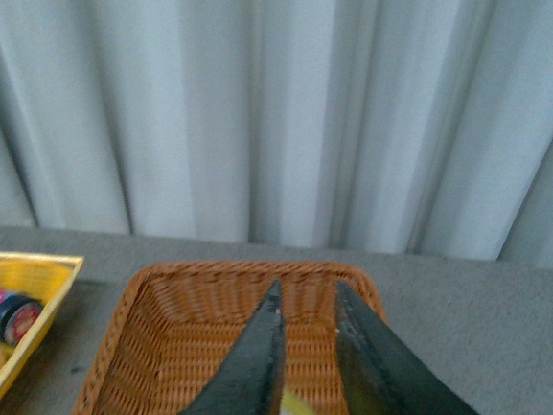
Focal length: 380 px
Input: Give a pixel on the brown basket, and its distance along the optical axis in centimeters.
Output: (x=172, y=343), 38.5 cm
